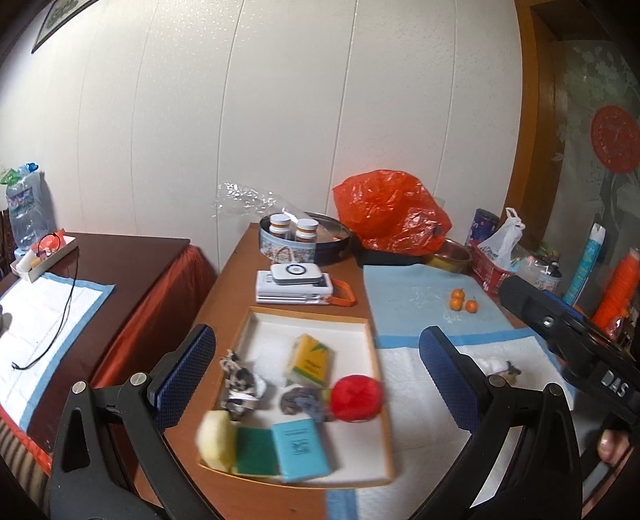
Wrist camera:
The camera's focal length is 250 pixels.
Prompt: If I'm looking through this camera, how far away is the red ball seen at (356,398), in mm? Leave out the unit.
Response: 261

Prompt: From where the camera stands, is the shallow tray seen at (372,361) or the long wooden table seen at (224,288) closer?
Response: shallow tray

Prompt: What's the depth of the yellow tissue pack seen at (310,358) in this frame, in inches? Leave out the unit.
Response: 12.7

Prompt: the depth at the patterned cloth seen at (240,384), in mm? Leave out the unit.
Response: 273

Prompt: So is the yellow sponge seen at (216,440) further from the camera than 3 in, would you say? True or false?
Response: True.

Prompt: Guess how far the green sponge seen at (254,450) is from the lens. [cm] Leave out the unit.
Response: 19.8

